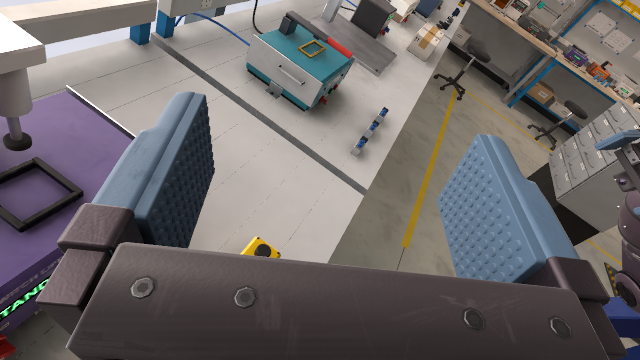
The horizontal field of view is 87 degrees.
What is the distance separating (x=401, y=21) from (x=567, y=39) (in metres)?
4.308

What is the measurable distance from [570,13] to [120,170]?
6334mm

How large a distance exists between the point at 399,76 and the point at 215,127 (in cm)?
103.1

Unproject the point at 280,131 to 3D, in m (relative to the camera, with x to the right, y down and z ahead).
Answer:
(-0.112, -0.137, 0.959)

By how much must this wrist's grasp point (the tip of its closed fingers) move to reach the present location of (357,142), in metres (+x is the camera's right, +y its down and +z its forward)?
(0.106, -0.102, 0.887)

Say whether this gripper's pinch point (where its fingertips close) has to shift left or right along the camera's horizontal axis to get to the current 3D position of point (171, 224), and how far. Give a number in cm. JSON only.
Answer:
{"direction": "left", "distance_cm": 4.7}

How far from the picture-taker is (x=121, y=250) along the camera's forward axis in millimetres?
64

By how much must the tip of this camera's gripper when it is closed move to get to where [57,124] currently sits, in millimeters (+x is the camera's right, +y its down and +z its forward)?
(-408, -75, 388)

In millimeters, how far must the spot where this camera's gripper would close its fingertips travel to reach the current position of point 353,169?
847

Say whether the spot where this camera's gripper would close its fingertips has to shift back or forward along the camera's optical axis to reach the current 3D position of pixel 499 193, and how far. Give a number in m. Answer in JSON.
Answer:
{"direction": "back", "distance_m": 0.027}

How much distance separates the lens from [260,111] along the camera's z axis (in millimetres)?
955

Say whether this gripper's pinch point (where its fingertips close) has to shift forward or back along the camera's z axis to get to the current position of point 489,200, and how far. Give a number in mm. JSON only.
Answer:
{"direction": "back", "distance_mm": 22}

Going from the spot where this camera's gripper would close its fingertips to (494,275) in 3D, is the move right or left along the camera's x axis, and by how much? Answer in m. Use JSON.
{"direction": "right", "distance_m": 0.046}

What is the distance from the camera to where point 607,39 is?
4.748 metres

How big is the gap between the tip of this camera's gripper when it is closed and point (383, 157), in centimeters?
97.2

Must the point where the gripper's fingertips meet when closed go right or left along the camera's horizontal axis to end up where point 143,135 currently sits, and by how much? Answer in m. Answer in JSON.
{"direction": "left", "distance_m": 0.056}

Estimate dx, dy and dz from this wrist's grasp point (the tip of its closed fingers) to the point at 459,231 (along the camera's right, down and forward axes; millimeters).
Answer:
(44, 29, -7)

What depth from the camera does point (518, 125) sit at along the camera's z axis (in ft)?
15.339

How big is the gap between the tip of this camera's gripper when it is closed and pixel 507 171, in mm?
58

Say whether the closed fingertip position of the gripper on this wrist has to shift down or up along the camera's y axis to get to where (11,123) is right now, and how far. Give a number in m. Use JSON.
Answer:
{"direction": "up", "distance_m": 0.048}
